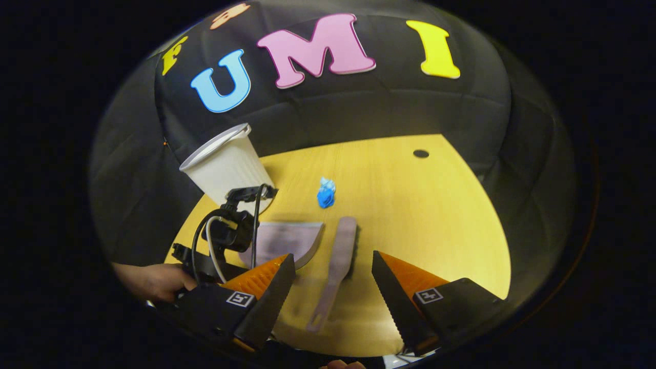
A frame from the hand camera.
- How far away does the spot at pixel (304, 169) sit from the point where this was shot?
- The camera is separated from the spot at pixel (304, 169) by 57.4 centimetres.
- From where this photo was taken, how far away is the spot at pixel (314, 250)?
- The camera is separated from the spot at pixel (314, 250) by 31.9 centimetres.
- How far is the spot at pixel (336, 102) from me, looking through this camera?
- The camera is separated from the spot at pixel (336, 102) by 48.7 centimetres.
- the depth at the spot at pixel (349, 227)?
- Seen from the camera, the spot at pixel (349, 227) lies at a depth of 29.1 centimetres.
